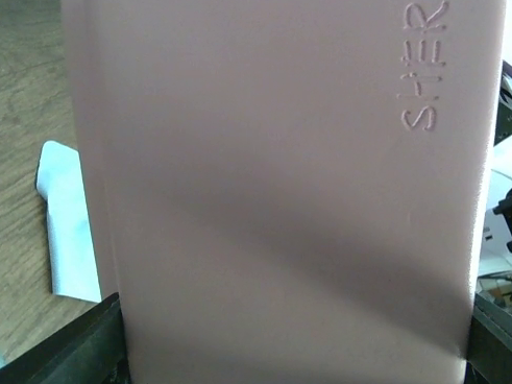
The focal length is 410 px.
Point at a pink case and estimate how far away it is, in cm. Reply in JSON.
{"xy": [284, 73], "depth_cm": 6.5}
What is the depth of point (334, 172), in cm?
6.8
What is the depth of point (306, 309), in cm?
7.3
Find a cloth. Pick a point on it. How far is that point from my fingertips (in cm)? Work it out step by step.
Where the fingertips would meet: at (292, 314), depth ~ 9.5 cm
Cloth: at (59, 185), depth ~ 35.9 cm
Forward = object depth - fingertip depth = 35.9 - 9.5 = 26.4 cm
Right of the fingertips ~ -20.4 cm
Down from the fingertips ~ -1.7 cm
Total distance = sqrt(forward**2 + right**2 + down**2) = sqrt(26.4**2 + (-20.4)**2 + (-1.7)**2) = 33.4 cm
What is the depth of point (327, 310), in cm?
7.3
